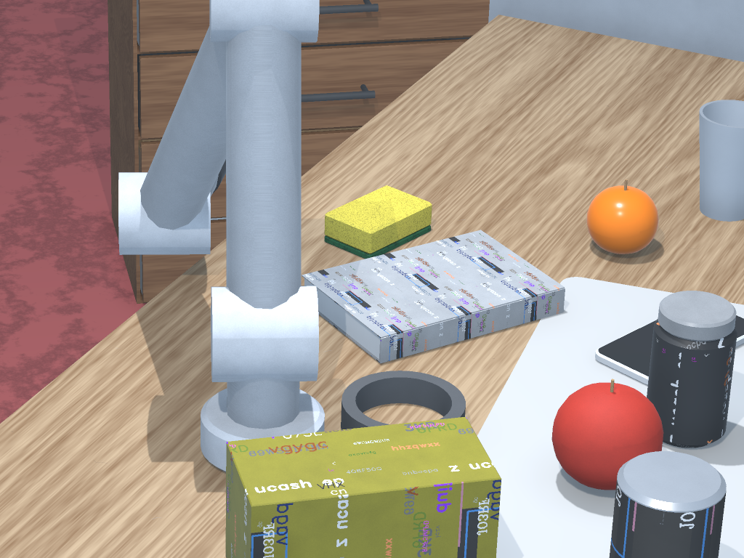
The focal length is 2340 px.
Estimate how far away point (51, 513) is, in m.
1.722
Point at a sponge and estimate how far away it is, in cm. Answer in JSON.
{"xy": [378, 222], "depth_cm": 211.0}
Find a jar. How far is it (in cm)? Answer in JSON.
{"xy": [692, 367], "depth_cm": 179.4}
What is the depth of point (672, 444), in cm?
183.2
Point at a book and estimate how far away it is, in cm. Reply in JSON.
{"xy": [434, 295], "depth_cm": 199.7}
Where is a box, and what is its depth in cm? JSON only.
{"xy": [363, 494], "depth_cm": 157.9}
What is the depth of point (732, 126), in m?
2.217
